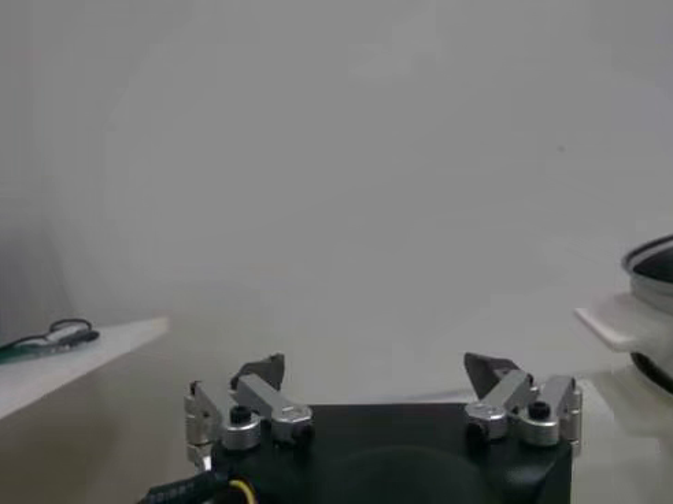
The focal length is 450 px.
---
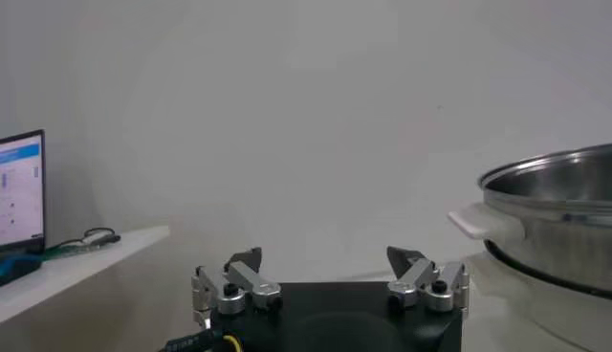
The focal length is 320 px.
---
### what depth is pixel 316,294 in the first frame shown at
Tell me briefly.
Approximately 68.5 centimetres.

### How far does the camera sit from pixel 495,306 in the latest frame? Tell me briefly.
Somewhere near 47.9 centimetres.

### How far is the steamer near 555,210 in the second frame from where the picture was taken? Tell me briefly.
Approximately 24.3 centimetres.

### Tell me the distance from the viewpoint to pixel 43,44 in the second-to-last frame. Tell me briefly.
Maybe 72.4 centimetres.

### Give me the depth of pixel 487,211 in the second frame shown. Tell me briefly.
Close to 32.0 centimetres.

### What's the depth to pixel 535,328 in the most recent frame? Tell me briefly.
Somewhere near 29.7 centimetres.

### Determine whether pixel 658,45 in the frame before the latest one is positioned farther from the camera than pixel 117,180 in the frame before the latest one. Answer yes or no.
no

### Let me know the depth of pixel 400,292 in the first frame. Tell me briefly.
Depth: 66.0 centimetres.

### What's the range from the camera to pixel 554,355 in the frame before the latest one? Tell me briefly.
Somewhere near 63.1 centimetres.

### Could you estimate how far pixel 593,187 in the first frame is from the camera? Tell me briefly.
Close to 59.0 centimetres.

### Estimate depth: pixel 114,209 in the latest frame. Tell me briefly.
Looks like 74.2 centimetres.

